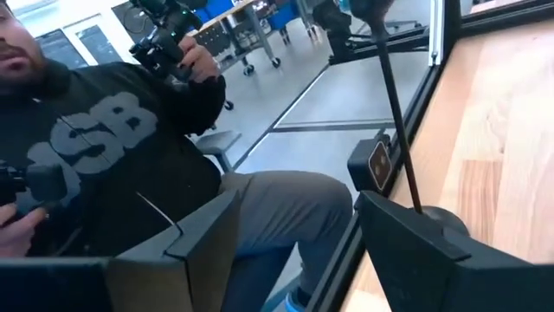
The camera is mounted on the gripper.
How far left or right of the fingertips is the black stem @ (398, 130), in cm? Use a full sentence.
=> The TCP must translate sideways to align with the black stem @ (398, 130), by 7.5 centimetres right.
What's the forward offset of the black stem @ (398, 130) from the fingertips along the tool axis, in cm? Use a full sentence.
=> Ignoring sideways offset, the black stem @ (398, 130) is ahead of the fingertips along the approach axis by 9.4 centimetres.
